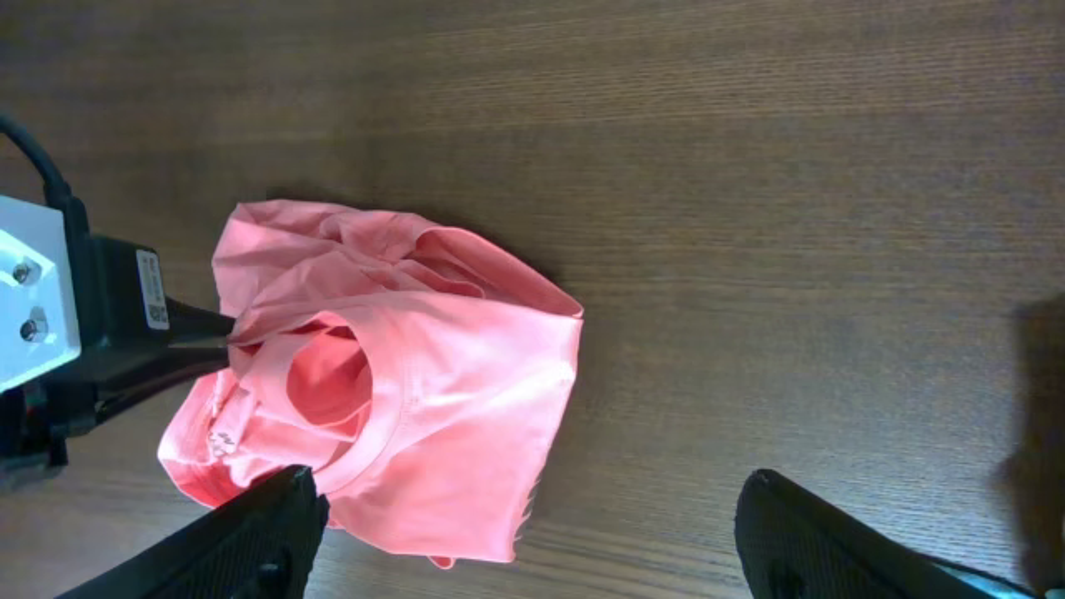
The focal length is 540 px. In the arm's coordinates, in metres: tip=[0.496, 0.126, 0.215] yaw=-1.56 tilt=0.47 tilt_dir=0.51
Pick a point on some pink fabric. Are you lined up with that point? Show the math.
Pink fabric: pixel (393, 385)
Where the gripper would land: (622, 352)
Offset right in the picture ≈ -0.099 m
Offset up in the picture ≈ -0.008 m
Picture right, in the arm's axes = (cos(yaw), sin(yaw)) = (cos(-1.56), sin(-1.56)) = (0.011, -1.000)
Picture up, in the arm's axes = (-sin(yaw), cos(yaw)) = (1.000, 0.011)
Move = offset right * picture right + offset up * picture up = -0.099 * (0.011, -1.000) + (-0.008) * (1.000, 0.011) = (-0.009, 0.099) m
Goal = tip + move = (0.496, 0.126) + (-0.009, 0.099) = (0.487, 0.225) m
Distance to move = sqrt((-0.009)^2 + 0.099^2) = 0.099 m
Lined up (within 0.02 m)? 0.099 >= 0.02, so no
